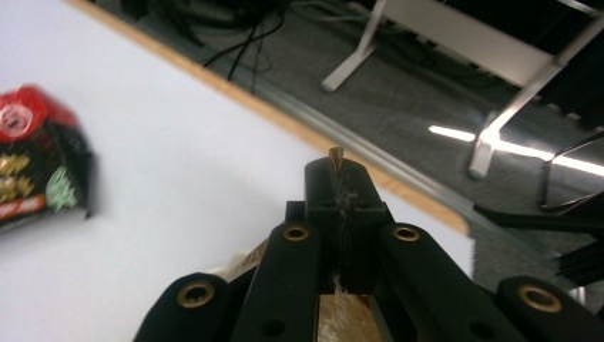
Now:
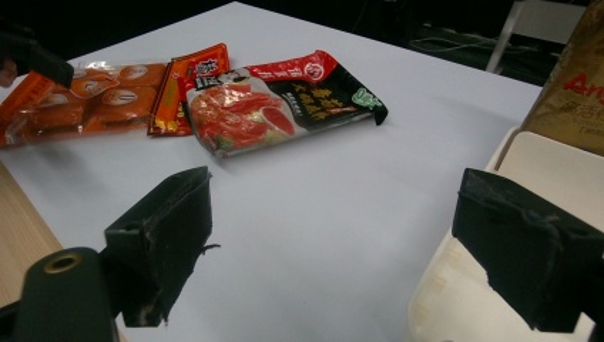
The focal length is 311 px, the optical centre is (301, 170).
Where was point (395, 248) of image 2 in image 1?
out of view
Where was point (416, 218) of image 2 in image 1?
out of view
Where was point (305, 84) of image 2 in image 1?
out of view
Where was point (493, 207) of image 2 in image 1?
on the gripper
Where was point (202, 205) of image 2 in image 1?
on the gripper
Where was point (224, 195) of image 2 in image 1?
out of view
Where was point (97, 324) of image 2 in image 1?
on the gripper
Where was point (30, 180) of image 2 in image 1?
out of view
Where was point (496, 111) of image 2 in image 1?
[251, 190]
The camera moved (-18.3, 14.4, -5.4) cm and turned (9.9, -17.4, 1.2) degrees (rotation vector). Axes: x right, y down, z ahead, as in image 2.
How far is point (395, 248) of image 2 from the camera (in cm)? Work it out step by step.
Same point in image 1: out of view, so can't triangulate
Depth ~ 24.0 cm
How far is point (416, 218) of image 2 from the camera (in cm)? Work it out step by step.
Same point in image 1: out of view, so can't triangulate
Depth ~ 25.9 cm
